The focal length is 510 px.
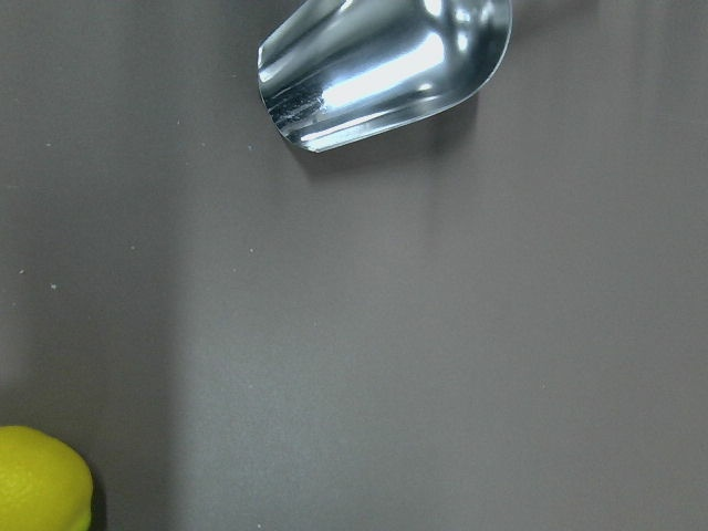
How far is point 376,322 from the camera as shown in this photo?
1.118ft

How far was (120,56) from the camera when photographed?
0.30 meters

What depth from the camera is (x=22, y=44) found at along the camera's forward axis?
29.5cm

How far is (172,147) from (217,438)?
18.7 centimetres

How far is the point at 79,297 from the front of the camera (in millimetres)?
313

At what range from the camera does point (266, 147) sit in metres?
0.32

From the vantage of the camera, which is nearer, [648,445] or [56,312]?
[56,312]

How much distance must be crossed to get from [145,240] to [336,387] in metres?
0.15

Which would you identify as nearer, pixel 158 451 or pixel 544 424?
pixel 158 451

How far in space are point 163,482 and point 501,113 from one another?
1.075 ft

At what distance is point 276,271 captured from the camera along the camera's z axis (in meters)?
0.33

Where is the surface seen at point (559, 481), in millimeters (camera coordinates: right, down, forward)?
(148, 158, 370)

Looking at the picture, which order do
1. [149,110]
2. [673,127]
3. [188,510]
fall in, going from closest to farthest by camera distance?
[149,110] → [188,510] → [673,127]

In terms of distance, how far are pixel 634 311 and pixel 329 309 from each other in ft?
0.72

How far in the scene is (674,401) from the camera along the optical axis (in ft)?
1.24

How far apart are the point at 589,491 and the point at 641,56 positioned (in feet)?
1.02

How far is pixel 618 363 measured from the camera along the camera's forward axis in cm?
36.8

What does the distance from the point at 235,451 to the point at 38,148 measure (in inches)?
8.77

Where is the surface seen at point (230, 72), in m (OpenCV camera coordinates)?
(-0.076, -0.117, 0.313)

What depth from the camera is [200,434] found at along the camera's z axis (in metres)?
0.33

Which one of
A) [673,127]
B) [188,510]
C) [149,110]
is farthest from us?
[673,127]

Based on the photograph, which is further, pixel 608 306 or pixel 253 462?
pixel 608 306

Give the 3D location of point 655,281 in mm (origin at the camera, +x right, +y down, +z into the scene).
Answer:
(215, 13, 366)
